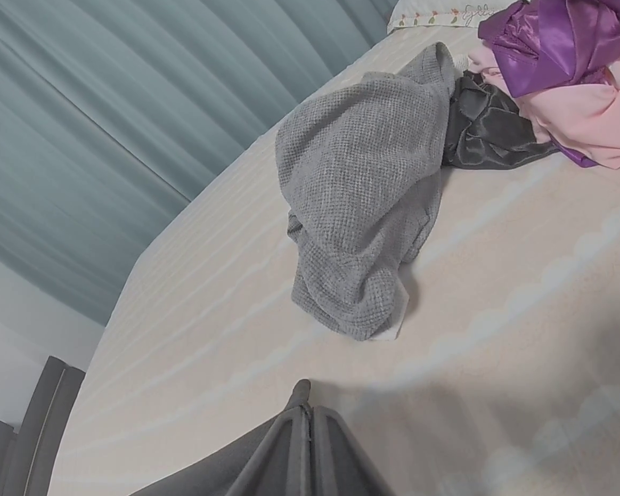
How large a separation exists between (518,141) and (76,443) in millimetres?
1031

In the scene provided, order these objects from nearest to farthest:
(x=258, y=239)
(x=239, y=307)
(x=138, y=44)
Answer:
(x=239, y=307)
(x=258, y=239)
(x=138, y=44)

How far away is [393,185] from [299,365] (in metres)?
0.166

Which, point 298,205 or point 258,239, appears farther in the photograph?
point 258,239

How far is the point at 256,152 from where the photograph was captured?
2.854 ft

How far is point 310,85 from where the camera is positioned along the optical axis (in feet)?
3.835

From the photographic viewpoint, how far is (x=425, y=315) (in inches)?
7.16

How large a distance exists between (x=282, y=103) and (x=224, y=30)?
41.5 centimetres

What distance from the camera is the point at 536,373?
11.4cm

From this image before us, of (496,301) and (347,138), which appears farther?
(347,138)

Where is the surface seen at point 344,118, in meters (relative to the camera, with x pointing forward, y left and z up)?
(0.219, -0.029, 0.107)

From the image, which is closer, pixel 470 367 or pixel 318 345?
pixel 470 367

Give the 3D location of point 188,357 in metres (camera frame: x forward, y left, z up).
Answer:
(0.353, 0.173, -0.153)

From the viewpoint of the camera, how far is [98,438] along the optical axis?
0.398 meters

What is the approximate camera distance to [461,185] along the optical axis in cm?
23.1

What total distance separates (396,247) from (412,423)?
12.2 cm

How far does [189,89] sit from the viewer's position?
1113mm

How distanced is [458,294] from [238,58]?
4.290 feet

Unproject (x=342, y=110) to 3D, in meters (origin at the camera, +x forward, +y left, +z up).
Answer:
(0.222, -0.028, 0.116)

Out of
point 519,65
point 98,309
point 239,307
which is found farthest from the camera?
point 98,309

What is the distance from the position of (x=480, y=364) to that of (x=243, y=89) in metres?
1.340

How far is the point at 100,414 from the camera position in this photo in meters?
0.457

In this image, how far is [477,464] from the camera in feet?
0.343
